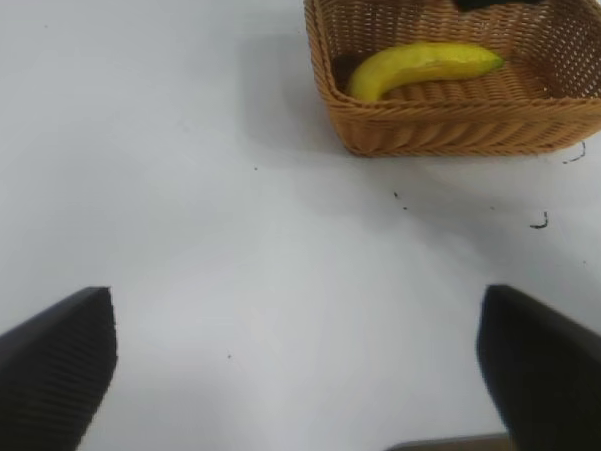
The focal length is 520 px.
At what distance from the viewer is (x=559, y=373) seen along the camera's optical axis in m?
0.091

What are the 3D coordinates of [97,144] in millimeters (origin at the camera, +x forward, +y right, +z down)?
(423, -165, -66)

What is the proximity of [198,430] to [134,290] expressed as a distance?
0.339 feet

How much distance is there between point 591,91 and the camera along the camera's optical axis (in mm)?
428

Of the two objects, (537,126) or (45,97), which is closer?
(537,126)

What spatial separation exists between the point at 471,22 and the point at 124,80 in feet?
1.074

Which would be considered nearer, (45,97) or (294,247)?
(294,247)

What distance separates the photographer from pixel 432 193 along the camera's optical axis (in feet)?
1.352

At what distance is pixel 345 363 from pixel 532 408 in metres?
0.235

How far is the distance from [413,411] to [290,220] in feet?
0.519

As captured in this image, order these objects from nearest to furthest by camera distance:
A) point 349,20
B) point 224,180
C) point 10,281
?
point 10,281, point 224,180, point 349,20

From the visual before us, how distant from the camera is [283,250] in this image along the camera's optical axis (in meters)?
0.375

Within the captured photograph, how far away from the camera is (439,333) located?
0.344 m

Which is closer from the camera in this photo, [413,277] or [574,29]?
[413,277]

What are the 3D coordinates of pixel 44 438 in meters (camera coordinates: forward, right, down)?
(0.096, -0.046, 0.039)

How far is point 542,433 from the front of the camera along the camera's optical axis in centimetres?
9.7

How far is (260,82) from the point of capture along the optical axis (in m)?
0.482

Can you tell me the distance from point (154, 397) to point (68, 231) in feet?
0.463

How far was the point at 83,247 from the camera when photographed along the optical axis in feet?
1.203

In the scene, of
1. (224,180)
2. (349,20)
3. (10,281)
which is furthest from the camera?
(349,20)

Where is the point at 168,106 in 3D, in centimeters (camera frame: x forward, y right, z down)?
(45.4, -11.6, -10.5)

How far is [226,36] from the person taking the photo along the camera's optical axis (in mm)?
516
